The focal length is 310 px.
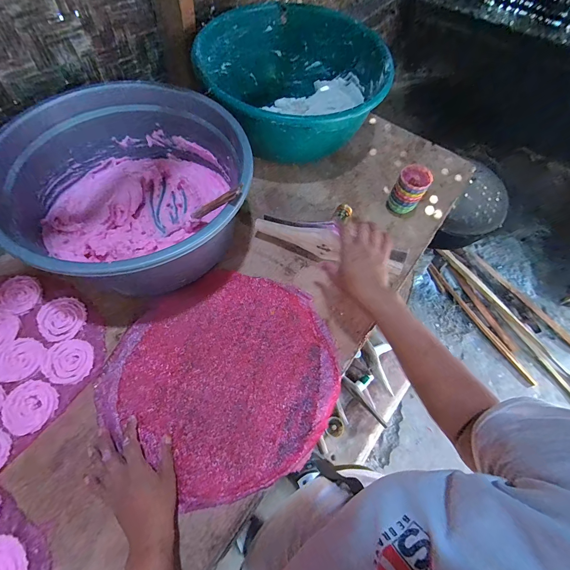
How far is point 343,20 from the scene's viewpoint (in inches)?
29.99

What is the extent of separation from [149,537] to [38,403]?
0.27m

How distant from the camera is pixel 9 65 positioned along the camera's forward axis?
0.59 m

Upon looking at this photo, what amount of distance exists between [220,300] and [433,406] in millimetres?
387

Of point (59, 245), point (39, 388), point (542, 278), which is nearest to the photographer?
point (39, 388)

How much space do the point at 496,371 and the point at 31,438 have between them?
173.7 cm

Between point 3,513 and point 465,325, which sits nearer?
point 3,513

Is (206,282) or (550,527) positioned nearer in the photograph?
(550,527)

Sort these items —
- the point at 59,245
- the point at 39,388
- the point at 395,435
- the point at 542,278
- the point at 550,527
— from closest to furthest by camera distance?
the point at 550,527 < the point at 39,388 < the point at 59,245 < the point at 395,435 < the point at 542,278

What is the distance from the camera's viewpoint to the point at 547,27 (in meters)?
1.35

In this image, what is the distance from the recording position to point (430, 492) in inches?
10.47

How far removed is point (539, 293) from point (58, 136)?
2.15 meters

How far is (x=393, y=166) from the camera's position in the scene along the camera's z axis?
0.79 meters

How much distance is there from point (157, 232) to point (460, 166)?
0.75m

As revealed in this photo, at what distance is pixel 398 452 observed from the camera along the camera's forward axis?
1.33 metres

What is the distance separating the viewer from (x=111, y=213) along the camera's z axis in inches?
24.40

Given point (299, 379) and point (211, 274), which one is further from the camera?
point (211, 274)

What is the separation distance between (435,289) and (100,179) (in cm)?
161.8

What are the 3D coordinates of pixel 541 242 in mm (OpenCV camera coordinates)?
(1446, -237, 1755)

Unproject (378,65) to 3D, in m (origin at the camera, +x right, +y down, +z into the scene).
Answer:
(0.229, -0.540, 0.768)

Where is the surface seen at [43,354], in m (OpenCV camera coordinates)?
(-0.398, 0.114, 0.512)

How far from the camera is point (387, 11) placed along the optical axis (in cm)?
139.2

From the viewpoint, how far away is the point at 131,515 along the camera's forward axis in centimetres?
38.6
